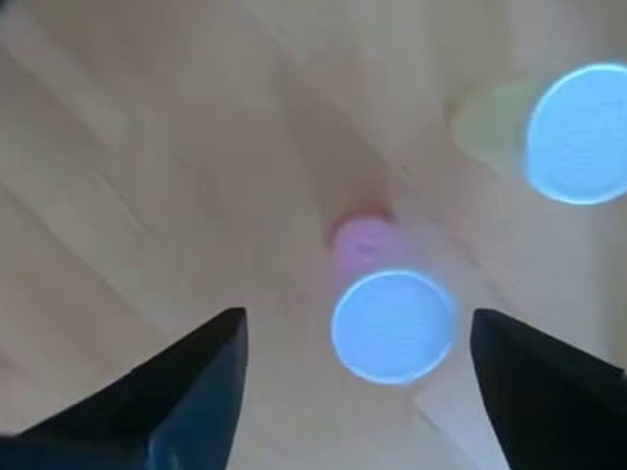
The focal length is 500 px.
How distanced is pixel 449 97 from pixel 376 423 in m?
0.122

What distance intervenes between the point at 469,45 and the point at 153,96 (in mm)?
101

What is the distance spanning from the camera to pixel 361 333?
0.104m

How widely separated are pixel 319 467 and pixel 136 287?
101 mm

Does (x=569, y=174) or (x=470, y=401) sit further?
(x=470, y=401)

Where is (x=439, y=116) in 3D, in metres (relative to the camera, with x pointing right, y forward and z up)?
(0.041, 0.161, 0.038)

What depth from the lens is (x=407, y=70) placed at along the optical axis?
15.8cm

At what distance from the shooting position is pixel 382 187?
16.7 cm

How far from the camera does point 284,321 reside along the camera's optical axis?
0.179 m

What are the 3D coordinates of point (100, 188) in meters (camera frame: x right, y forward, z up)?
(-0.071, 0.167, 0.015)

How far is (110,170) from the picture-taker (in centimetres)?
16.5

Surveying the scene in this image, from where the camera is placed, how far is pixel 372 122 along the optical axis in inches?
6.36

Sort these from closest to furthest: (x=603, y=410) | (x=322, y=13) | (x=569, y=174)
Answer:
(x=603, y=410)
(x=569, y=174)
(x=322, y=13)

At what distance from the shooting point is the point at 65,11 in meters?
0.153

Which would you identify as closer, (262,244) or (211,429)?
(211,429)

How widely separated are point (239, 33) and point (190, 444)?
0.126 metres

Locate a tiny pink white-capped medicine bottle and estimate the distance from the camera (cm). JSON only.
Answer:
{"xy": [392, 325], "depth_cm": 10.3}

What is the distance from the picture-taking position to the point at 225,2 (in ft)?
0.500
